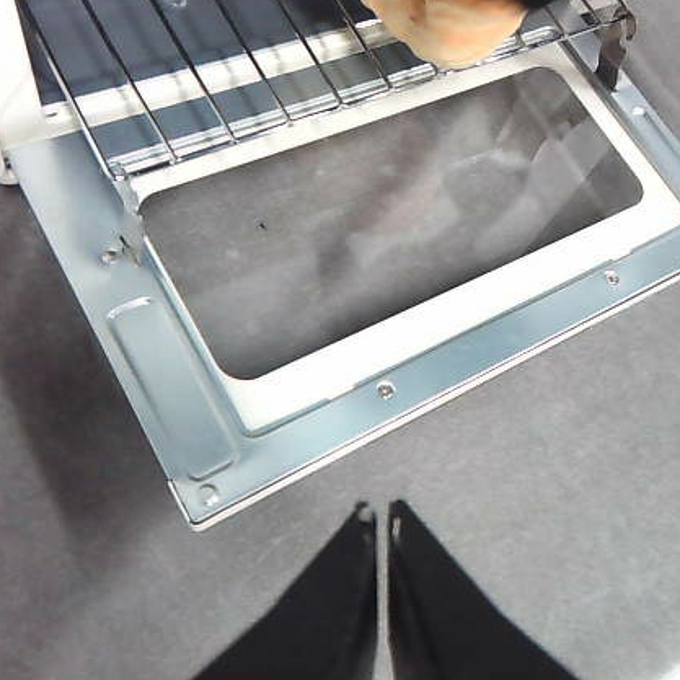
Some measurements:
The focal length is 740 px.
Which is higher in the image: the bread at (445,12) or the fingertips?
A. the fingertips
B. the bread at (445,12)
B
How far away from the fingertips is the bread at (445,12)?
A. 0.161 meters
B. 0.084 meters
A
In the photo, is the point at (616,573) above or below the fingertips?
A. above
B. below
B
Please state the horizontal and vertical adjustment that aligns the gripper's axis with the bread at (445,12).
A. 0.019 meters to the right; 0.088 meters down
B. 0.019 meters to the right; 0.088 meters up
B
